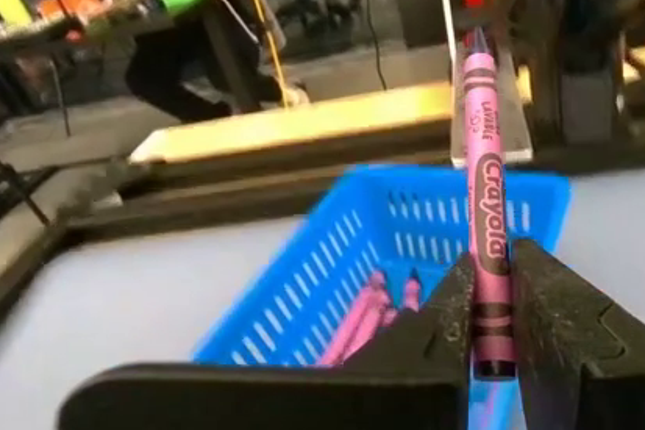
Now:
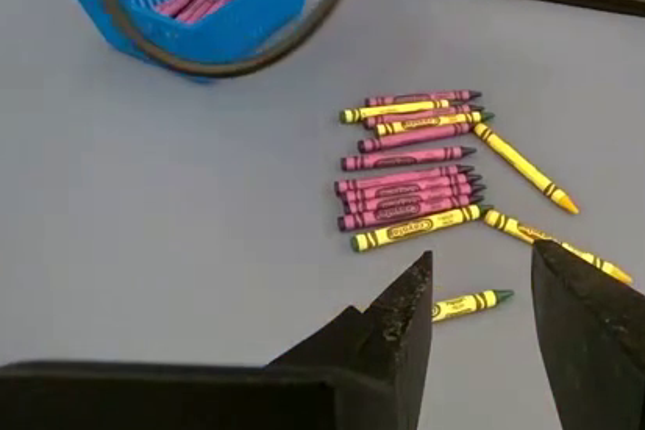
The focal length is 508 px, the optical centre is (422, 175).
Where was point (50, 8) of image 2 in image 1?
hidden
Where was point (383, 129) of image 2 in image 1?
out of view
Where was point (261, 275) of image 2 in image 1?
out of view
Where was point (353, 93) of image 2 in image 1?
out of view
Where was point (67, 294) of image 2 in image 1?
out of view
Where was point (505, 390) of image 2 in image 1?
out of view
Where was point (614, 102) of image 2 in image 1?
out of view
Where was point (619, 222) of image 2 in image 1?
out of view
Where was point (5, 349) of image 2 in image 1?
out of view
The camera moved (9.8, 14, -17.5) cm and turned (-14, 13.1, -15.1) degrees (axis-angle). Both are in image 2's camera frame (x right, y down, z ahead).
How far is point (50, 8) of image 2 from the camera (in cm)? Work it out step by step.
Match in image 1: hidden, so can't triangulate
Depth ≈ 38.5 cm
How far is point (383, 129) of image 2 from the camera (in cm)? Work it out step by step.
Match in image 1: out of view, so can't triangulate
Depth ≈ 34.4 cm
